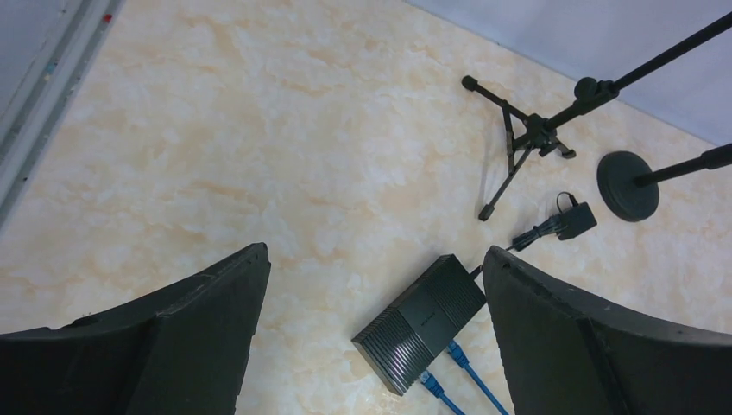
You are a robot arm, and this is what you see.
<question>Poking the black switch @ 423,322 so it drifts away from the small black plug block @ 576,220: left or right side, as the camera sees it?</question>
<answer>right</answer>
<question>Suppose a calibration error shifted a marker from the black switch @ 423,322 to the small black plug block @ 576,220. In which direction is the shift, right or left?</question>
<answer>right</answer>
